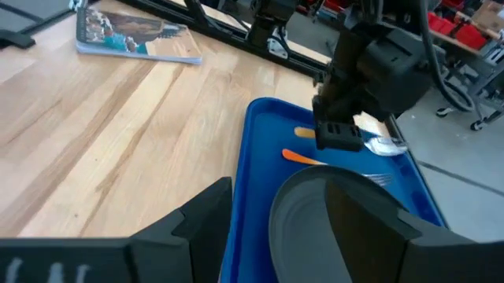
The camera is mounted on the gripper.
Input: Where is the fork at (x=383, y=178) relative to the tray at (x=273, y=116) in the image, left or right?
Output: right
Input: Compared to the tray at (x=273, y=116), which way vertically is the fork at (x=383, y=178) in the image, down or up?
Output: down
